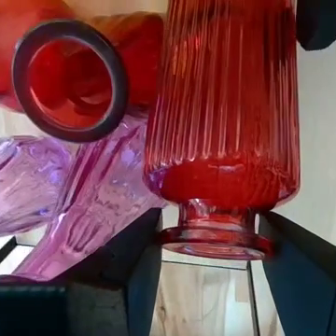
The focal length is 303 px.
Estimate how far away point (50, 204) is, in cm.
19.0
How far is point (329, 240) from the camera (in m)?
0.283
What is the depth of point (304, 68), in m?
0.229
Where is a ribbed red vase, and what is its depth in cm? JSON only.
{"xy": [224, 103], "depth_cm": 9.1}
